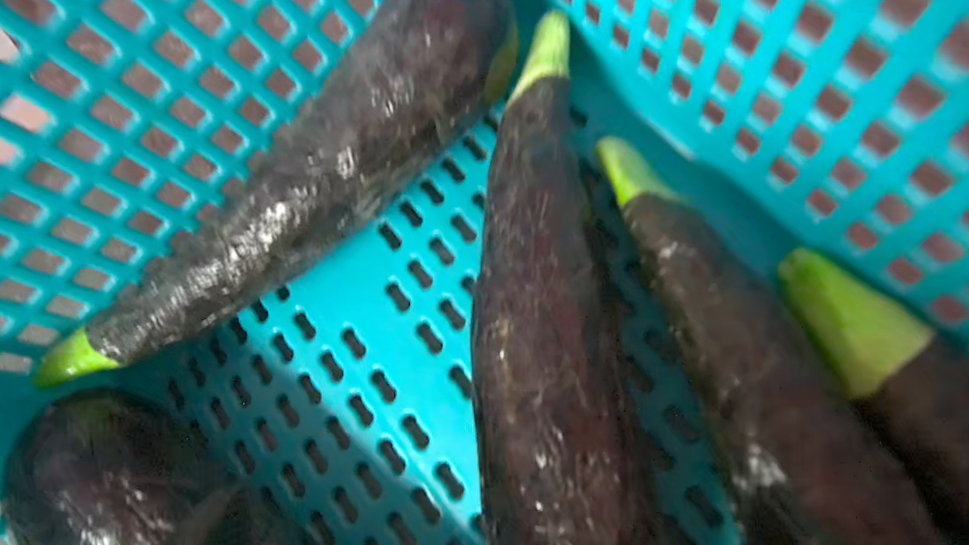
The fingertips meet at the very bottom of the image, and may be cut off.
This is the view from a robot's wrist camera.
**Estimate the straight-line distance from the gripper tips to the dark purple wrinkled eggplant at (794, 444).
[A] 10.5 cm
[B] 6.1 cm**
B

